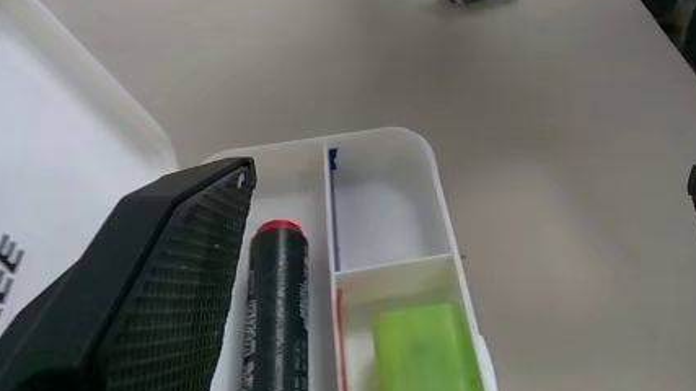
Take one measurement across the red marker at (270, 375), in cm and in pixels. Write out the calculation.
Real size ≈ 1.9 cm
Edges: (242, 375), (307, 375)
Apparent size = 307 - 242 = 65 px
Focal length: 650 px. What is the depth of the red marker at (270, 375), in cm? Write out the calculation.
Depth = focal length × real size / apparent size = 650 × 1.9 / 65 = 19.0 cm
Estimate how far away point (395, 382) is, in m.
0.18
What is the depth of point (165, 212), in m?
0.07
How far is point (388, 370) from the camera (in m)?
0.18
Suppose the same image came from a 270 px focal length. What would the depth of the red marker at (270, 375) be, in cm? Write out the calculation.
Depth = focal length × real size / apparent size = 270 × 1.9 / 65 = 7.9 cm
